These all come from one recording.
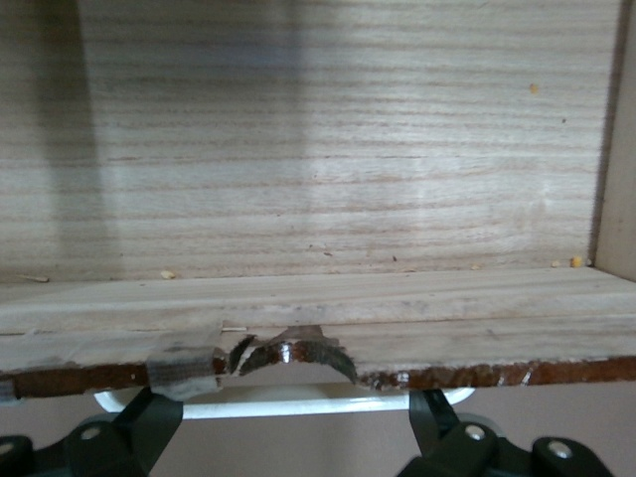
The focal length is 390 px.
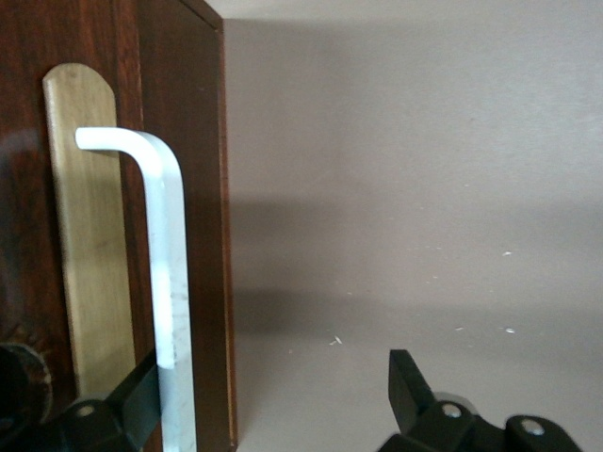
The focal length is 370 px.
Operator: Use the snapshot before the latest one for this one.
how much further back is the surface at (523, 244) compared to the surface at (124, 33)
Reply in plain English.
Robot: Estimated 1.1in.
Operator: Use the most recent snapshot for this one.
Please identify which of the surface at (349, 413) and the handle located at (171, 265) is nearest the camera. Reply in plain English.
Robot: The handle located at (171, 265), I think.
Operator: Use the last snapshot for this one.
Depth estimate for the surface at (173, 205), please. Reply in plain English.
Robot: Its depth is about 5.0in.
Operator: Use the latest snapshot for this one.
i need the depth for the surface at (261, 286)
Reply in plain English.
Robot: 11.3in from the camera.
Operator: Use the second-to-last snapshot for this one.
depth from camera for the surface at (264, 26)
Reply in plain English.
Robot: 6.8in, roughly.
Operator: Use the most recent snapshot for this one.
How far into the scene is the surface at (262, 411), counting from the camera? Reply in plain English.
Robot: The depth is 12.0in.
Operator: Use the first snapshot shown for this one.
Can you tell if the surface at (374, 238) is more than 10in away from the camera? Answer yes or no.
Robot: No.
